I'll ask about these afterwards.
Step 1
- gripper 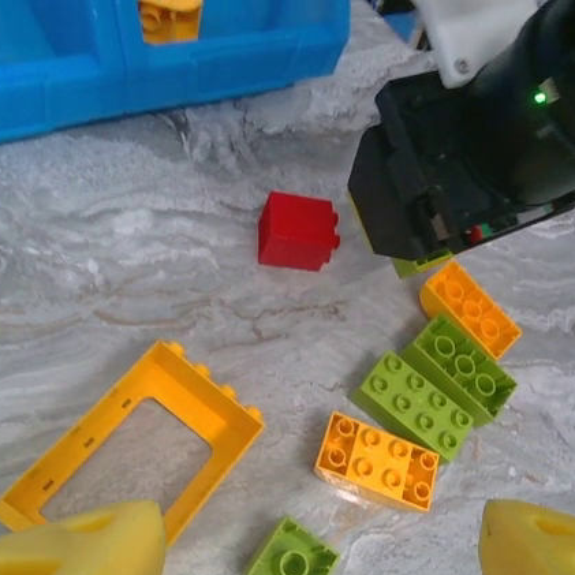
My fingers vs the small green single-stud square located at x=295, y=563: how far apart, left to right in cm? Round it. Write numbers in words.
Left: one centimetre
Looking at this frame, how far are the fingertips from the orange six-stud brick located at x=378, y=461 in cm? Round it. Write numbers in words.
Nineteen centimetres
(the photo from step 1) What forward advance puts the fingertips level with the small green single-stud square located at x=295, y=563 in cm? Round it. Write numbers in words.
Ten centimetres
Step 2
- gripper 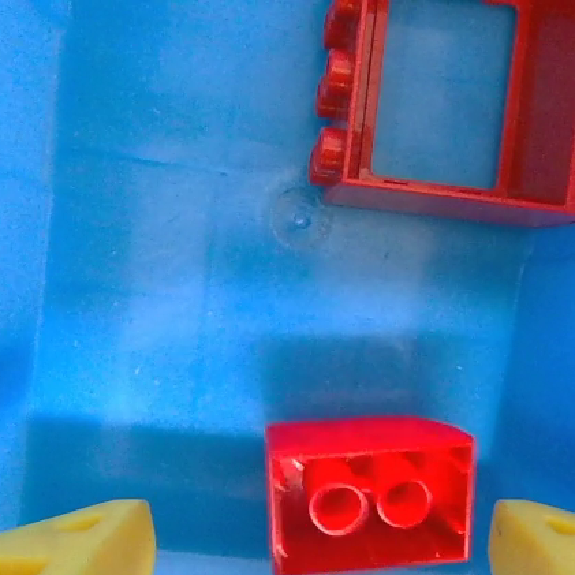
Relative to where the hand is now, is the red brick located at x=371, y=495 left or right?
Right
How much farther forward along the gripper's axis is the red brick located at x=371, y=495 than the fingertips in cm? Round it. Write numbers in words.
Three centimetres
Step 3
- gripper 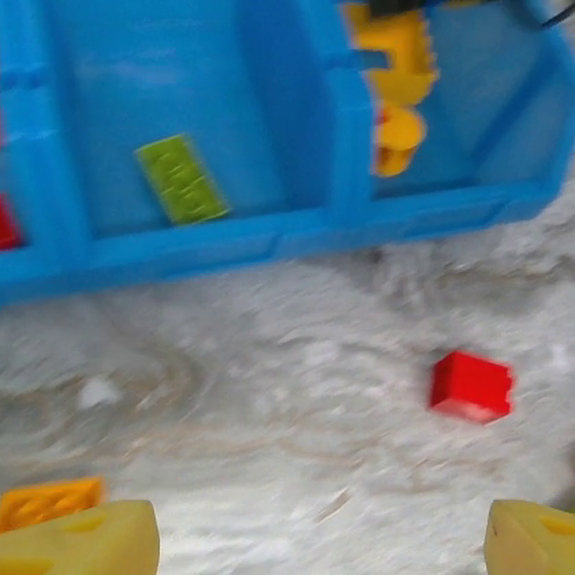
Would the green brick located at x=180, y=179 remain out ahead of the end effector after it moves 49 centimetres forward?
No
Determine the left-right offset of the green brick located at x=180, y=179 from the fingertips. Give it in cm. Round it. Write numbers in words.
Left: nine centimetres
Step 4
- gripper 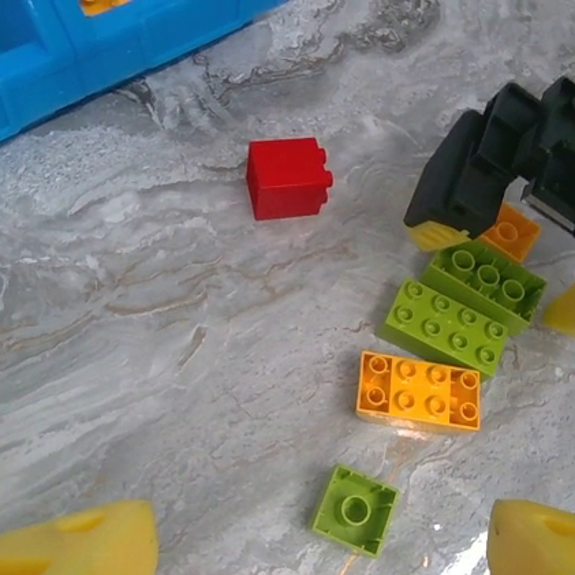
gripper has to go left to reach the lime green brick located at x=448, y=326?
No
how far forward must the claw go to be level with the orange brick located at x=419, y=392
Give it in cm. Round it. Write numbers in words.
Sixteen centimetres
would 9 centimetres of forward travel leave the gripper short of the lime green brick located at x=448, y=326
Yes
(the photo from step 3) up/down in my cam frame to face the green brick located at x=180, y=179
Up
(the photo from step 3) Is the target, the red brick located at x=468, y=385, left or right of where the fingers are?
Right
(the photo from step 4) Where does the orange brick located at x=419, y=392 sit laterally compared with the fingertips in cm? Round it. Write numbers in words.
Right: five centimetres
